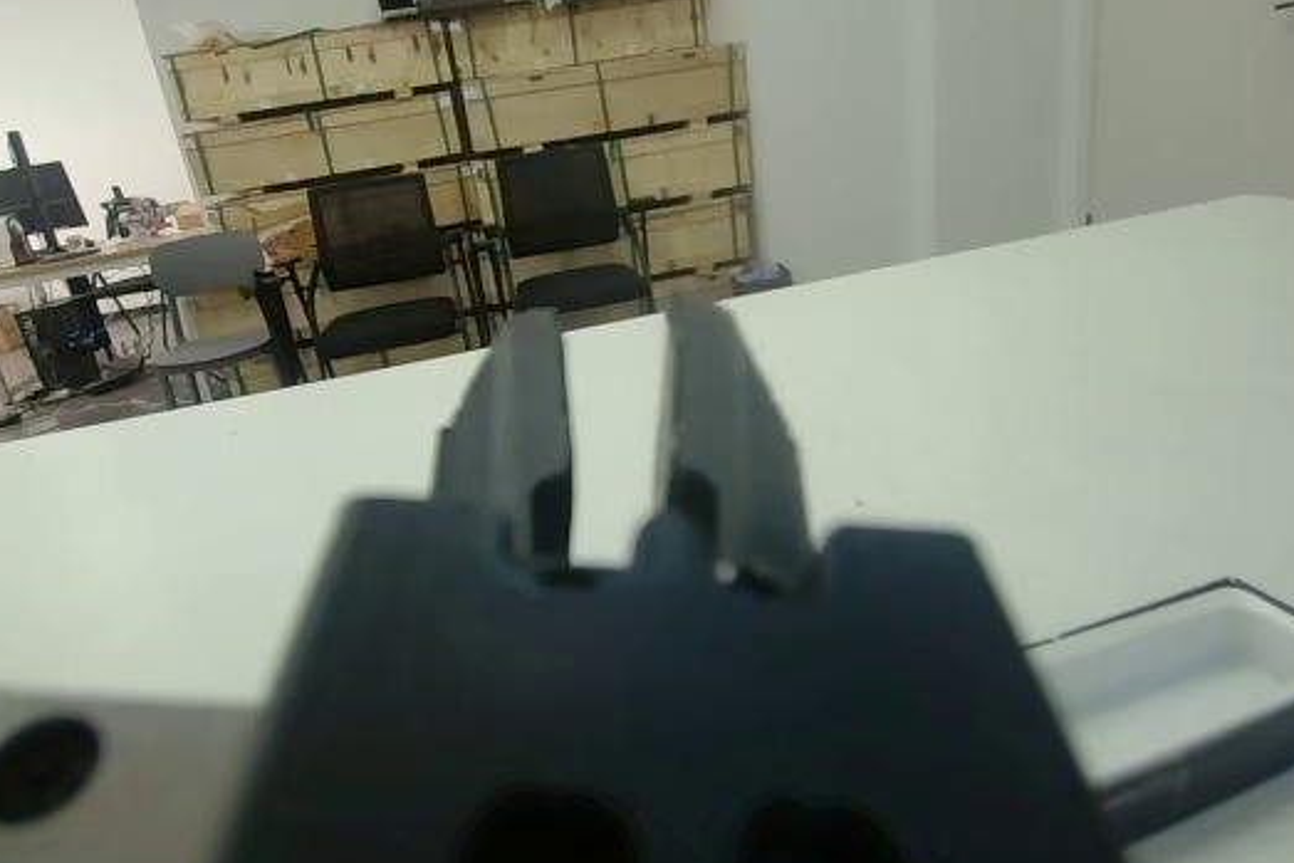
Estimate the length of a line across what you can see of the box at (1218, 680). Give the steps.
Real span ≈ 5.3 cm
Edges: (1179, 598), (1266, 778)
Apparent span = √((1266 - 1179)² + (778 - 598)²) = 200 px
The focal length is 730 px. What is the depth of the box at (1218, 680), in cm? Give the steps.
Depth = focal length · real span / apparent span = 730 · 5.3 / 200 = 19.3 cm
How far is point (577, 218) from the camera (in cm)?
274.7
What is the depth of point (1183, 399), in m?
0.388
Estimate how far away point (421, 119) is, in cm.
291.1
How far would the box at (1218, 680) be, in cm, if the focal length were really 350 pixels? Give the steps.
Depth = focal length · real span / apparent span = 350 · 5.3 / 200 = 9.3 cm
